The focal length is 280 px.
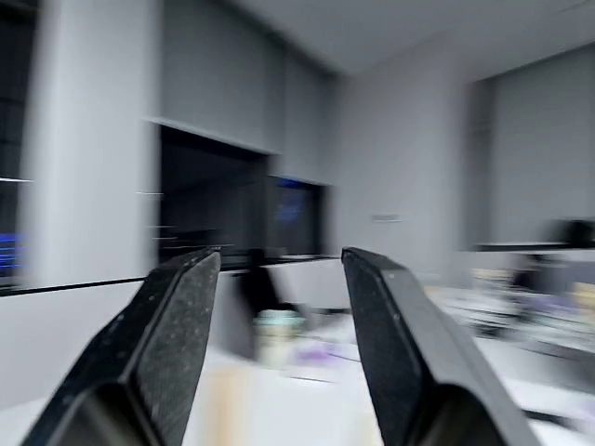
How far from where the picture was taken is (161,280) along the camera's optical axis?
6.9 centimetres

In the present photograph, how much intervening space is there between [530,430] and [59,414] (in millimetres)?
76

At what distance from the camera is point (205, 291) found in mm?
85

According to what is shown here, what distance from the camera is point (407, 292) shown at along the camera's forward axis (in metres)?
0.07

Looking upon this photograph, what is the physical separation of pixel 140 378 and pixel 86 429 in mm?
11

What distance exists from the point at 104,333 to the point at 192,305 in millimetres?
21

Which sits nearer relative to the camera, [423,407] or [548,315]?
[423,407]

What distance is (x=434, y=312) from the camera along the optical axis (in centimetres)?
6.1

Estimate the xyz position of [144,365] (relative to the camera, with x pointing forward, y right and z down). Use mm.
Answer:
(54, -28, 24)

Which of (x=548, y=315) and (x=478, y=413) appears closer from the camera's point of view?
(x=478, y=413)

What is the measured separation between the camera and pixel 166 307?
0.06m

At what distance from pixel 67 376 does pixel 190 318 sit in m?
0.03

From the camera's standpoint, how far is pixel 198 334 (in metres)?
0.08

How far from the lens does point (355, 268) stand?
83 mm

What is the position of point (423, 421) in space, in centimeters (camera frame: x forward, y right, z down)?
(5.5, 2.5, 3.5)

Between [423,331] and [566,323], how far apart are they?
1245 millimetres

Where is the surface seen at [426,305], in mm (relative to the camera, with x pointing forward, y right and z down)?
(63, 30, 15)

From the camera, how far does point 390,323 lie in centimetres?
6.2

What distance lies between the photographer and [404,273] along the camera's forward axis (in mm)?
71

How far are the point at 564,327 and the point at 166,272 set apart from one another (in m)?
1.24
